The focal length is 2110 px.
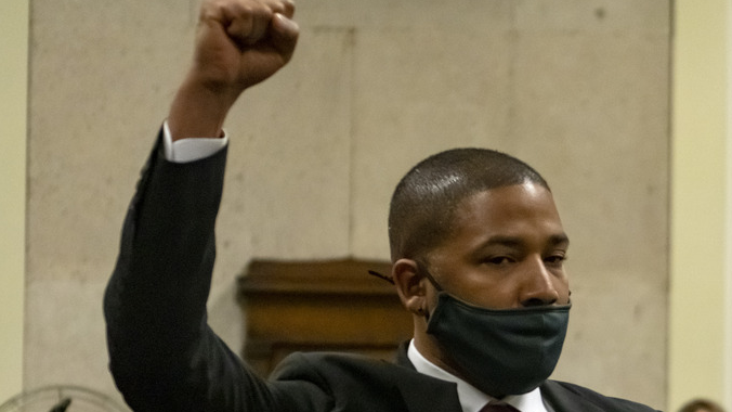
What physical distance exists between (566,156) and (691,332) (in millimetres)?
1135

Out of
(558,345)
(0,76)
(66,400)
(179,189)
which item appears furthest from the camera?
(0,76)

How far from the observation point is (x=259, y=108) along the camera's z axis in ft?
36.0

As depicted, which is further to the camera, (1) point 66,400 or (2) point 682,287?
(2) point 682,287

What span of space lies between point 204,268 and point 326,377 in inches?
32.4

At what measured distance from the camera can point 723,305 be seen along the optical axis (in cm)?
1116

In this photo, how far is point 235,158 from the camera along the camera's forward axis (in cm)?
1088

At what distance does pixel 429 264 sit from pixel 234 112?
23.3 ft

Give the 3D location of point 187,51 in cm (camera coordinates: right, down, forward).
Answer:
(-92, -80, 1094)

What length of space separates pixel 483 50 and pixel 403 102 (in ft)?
1.71

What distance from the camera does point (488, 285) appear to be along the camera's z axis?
377 cm

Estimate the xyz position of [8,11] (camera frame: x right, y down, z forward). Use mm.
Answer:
(-1804, -980, 10663)

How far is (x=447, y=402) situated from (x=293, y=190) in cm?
730

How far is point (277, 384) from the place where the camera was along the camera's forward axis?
3681 millimetres

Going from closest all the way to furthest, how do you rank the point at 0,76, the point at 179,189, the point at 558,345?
the point at 179,189 → the point at 558,345 → the point at 0,76

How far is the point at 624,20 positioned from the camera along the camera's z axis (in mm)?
11298

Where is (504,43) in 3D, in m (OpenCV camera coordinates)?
(0.73, -0.86, 11.20)

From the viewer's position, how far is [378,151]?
1102cm

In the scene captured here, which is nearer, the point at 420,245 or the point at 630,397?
the point at 420,245

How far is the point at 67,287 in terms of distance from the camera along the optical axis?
10.7 metres

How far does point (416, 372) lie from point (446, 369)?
155mm

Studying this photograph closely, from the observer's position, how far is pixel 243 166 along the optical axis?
35.7 ft

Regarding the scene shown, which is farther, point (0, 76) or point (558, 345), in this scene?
point (0, 76)
